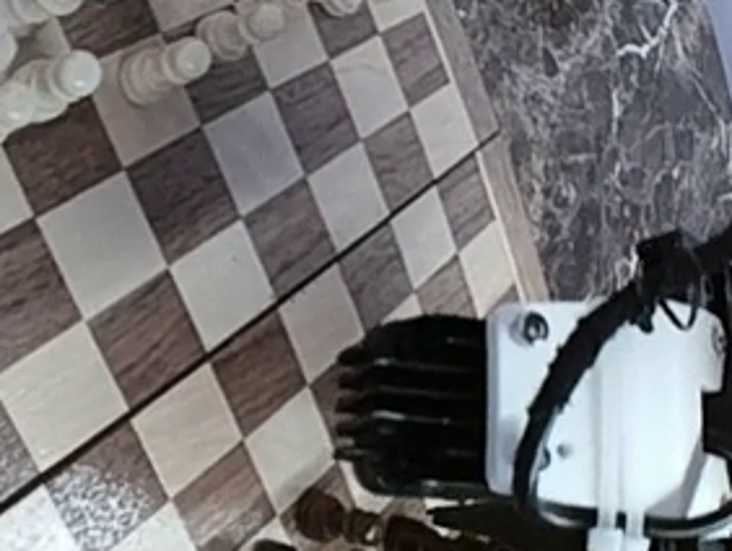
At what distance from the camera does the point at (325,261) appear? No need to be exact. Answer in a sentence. The point at (325,261) appears at a camera distance of 11 inches.
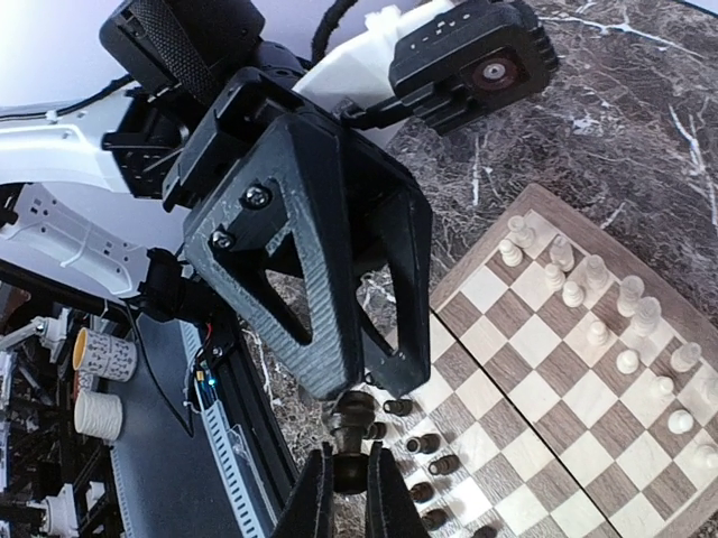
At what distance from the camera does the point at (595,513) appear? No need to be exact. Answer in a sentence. The point at (595,513) appears at a camera distance of 7 inches.
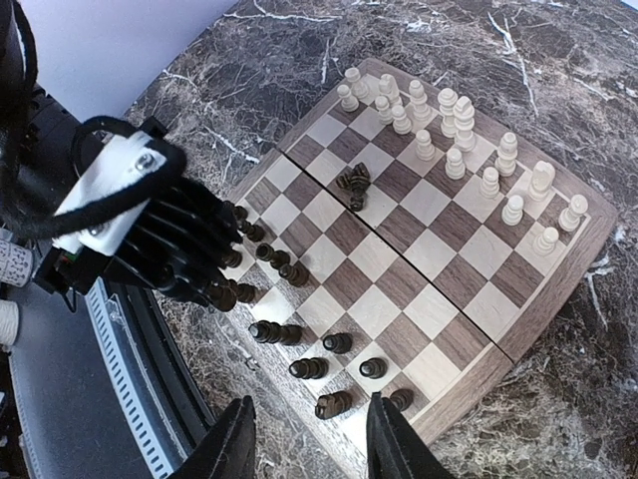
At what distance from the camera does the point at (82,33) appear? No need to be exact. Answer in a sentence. The point at (82,33) appears at a camera distance of 18 inches.
